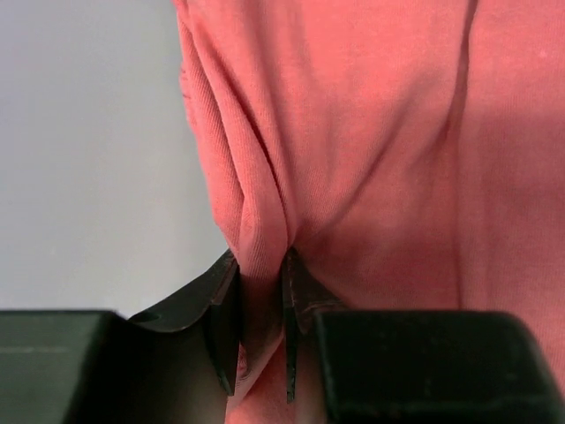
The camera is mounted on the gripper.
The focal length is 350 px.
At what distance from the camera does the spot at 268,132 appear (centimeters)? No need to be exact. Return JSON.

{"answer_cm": 13}

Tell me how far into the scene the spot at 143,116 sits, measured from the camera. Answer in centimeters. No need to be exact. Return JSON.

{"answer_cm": 21}

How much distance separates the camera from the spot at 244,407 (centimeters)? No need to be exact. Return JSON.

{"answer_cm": 13}

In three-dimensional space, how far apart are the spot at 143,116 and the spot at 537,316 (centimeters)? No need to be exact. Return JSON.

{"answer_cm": 23}

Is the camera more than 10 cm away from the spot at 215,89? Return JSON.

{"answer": true}

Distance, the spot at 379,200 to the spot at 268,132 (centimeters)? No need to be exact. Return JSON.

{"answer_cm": 5}

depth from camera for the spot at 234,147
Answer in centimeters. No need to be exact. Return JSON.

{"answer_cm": 13}

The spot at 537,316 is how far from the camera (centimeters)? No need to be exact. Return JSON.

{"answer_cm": 14}

